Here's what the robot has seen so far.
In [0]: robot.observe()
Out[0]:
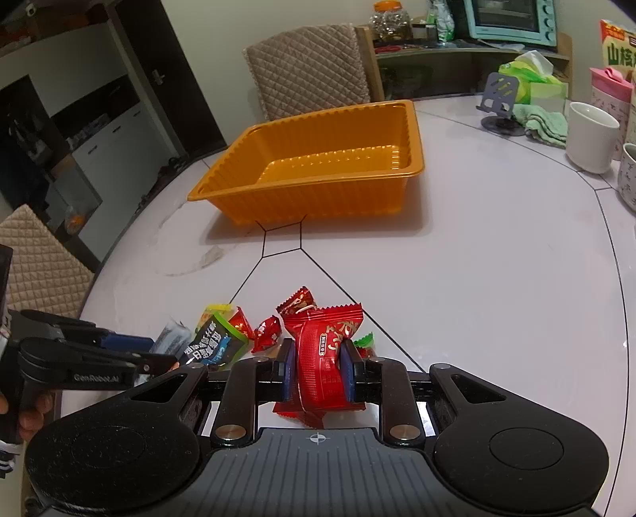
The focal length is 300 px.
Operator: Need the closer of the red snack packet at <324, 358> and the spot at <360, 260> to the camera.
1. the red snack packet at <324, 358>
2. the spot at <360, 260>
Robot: 1. the red snack packet at <324, 358>
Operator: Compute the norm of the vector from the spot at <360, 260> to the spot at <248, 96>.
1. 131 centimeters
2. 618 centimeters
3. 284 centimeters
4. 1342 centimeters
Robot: 1. 131 centimeters
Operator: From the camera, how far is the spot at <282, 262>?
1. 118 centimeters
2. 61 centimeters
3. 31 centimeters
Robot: 3. 31 centimeters
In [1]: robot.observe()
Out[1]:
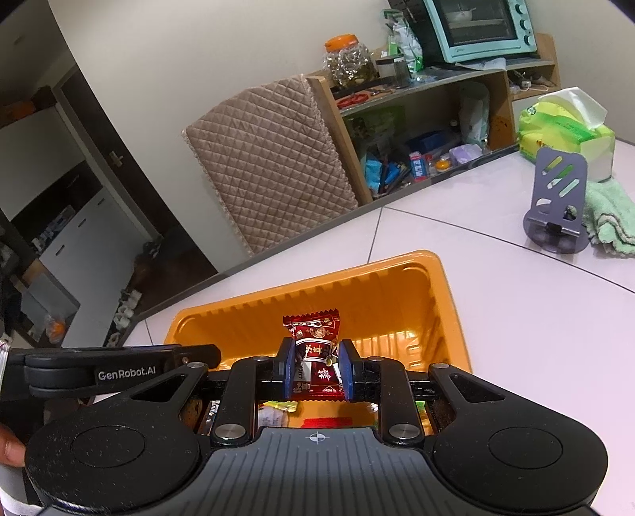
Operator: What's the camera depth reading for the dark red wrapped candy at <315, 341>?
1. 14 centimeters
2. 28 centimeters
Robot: 1. 14 centimeters
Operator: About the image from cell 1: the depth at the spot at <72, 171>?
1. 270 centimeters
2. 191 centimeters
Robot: 2. 191 centimeters
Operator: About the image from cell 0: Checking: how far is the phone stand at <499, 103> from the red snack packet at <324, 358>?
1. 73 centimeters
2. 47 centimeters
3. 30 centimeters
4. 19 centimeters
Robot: 2. 47 centimeters
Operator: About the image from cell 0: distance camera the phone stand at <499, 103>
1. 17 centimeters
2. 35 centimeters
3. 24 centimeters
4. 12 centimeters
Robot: 2. 35 centimeters
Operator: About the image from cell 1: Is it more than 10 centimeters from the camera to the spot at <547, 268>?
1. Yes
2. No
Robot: 1. Yes
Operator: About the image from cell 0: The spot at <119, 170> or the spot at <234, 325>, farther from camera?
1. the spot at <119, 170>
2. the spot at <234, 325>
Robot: 1. the spot at <119, 170>
